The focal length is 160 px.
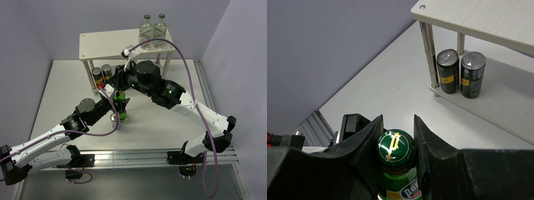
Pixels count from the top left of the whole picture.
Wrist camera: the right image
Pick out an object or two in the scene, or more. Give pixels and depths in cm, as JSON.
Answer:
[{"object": "green bottle", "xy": [395, 147], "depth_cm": 9.9}]

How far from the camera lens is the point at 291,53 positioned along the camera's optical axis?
53.4cm

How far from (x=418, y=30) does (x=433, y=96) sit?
1.208 feet

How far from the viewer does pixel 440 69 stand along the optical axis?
422mm

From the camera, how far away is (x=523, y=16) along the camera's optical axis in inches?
9.49

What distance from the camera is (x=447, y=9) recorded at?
0.290m

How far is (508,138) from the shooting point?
47.9cm

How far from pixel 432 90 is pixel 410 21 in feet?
1.480

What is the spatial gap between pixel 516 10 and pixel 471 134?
0.362 m

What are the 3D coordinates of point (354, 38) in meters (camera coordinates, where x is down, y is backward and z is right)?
(-0.244, -0.662, -0.201)

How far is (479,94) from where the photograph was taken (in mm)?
495

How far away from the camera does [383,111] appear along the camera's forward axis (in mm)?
635

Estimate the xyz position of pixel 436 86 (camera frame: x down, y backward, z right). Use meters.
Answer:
(-0.042, -0.537, 0.105)

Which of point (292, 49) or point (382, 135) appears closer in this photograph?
point (382, 135)

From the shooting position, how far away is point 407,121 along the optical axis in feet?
0.402

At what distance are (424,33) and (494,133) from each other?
366mm

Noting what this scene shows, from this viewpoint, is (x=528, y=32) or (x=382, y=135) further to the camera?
(x=528, y=32)

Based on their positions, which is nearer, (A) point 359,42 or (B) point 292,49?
(B) point 292,49
